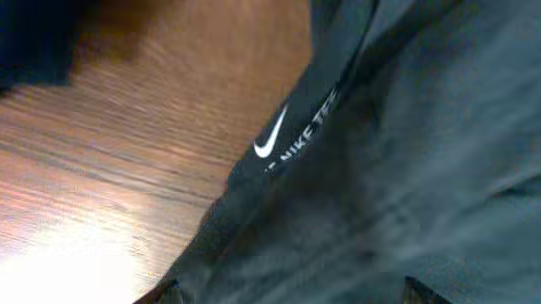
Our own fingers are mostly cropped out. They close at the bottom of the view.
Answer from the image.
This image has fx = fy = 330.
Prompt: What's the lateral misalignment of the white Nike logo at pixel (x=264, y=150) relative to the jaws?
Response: 0.012 m to the left

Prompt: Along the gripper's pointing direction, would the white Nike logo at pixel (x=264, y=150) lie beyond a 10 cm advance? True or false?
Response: false

